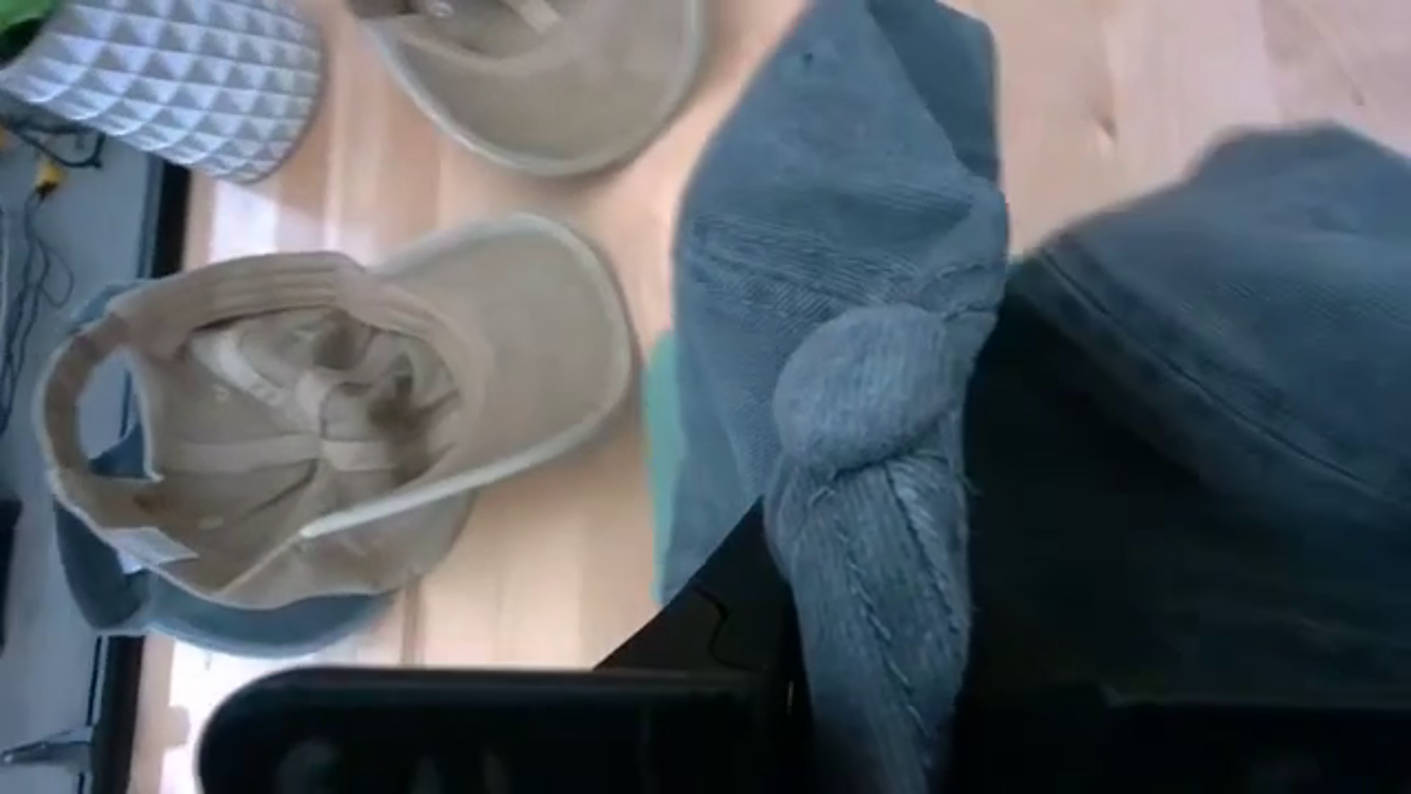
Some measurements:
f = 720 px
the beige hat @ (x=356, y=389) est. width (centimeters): 25.7
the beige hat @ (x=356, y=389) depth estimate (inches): 13.9
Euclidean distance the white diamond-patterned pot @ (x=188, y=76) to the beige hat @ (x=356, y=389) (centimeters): 22.4
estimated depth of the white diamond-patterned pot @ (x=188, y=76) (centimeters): 40.3
